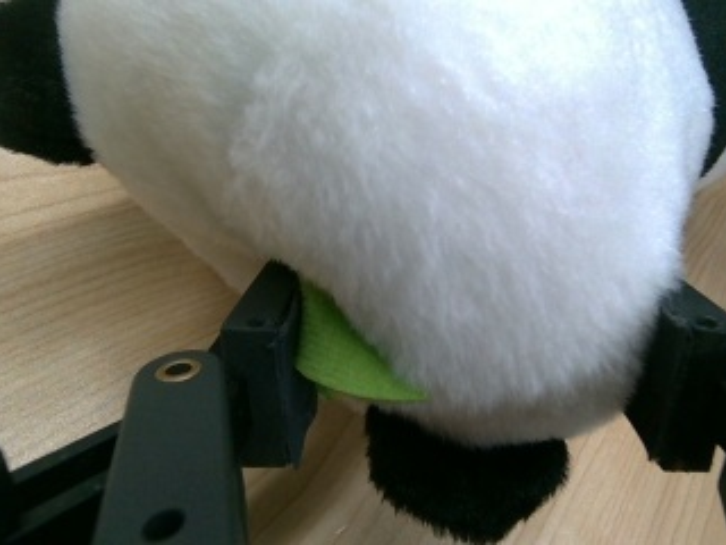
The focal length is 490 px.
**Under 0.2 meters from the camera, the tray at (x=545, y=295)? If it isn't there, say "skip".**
skip

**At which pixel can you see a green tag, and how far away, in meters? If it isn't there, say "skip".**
(x=339, y=359), 0.076 meters

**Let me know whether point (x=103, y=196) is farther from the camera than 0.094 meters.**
Yes

